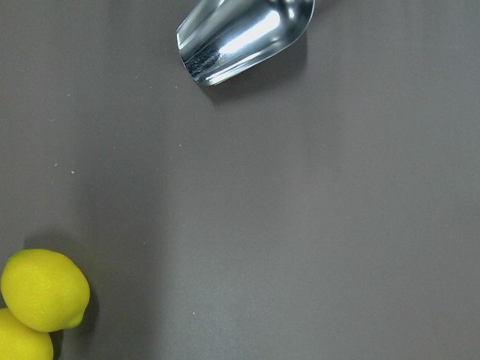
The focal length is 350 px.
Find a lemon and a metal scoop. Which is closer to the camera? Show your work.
Lemon: pixel (46, 289), depth: about 31.5 cm
Metal scoop: pixel (226, 37), depth: about 35.1 cm
Depths: 31.5 < 35.1
Answer: lemon
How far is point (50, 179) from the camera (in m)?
0.372
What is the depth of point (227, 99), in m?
0.376
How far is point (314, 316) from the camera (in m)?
0.374
